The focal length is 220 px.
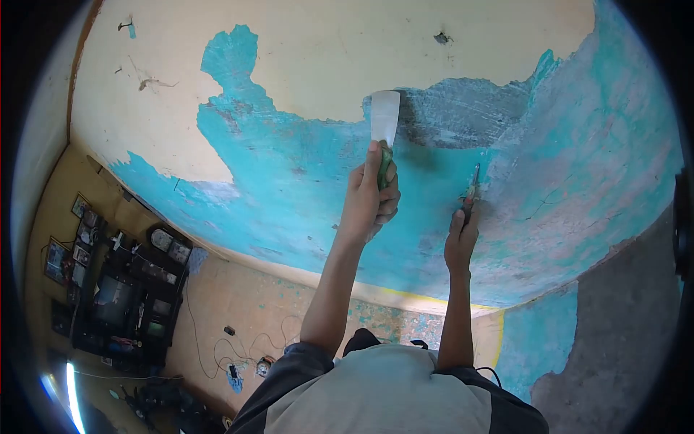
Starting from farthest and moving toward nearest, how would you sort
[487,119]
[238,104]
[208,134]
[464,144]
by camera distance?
[208,134] → [238,104] → [464,144] → [487,119]

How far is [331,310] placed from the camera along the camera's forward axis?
34.2 centimetres

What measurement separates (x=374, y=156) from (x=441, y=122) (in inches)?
4.37

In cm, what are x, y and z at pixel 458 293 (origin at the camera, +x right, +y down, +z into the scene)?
(22.6, 14.6, 41.4)

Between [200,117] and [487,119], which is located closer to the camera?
[487,119]

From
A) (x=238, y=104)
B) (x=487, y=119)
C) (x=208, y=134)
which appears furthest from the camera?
(x=208, y=134)

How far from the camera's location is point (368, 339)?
893 millimetres

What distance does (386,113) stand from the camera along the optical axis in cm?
26.8

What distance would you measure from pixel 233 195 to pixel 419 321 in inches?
73.98

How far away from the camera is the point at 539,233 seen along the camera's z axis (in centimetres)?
39.8

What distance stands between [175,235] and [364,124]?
10.201ft

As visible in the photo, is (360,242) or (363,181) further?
(360,242)

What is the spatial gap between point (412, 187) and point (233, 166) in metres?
0.45

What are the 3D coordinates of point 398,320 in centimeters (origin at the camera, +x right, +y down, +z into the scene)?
(43.8, 89.7, 191.0)

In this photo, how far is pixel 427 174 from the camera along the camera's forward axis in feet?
1.25

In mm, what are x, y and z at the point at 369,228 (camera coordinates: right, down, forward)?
(26, 6, 306)

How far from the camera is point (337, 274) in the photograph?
12.82 inches

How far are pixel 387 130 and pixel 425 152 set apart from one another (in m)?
0.09

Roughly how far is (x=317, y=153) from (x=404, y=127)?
0.583 feet

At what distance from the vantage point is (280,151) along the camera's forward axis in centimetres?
42.1

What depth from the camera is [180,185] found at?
73.7 cm

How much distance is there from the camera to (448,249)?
416 mm

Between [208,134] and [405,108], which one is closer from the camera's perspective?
[405,108]
